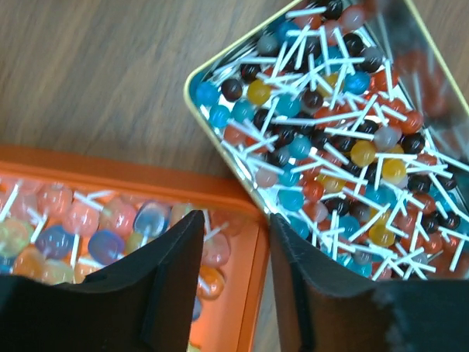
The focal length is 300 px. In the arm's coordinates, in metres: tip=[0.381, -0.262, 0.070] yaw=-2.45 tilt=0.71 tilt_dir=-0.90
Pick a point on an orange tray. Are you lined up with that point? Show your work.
Orange tray: pixel (225, 328)
Where the gripper would land if lowered vertically: (236, 216)
Error right in the image ~ -0.009 m
Error up in the image ~ -0.098 m
Image right, in the arm's axes = (cos(yaw), sin(yaw)) = (cos(-2.45), sin(-2.45)) = (-0.770, -0.638)
Image up, in the arm's axes = (-sin(yaw), cos(yaw)) = (0.638, -0.770)
Move = error right * image right + error up * image up = -0.009 * (-0.770, -0.638) + (-0.098) * (0.638, -0.770) = (-0.056, 0.081) m
Target = tip + move = (0.381, -0.262) + (-0.056, 0.081) = (0.325, -0.181) m
Distance to move = sqrt((-0.056)**2 + 0.081**2) = 0.098 m
Lined up (within 0.02 m)? 0.098 >= 0.02, so no
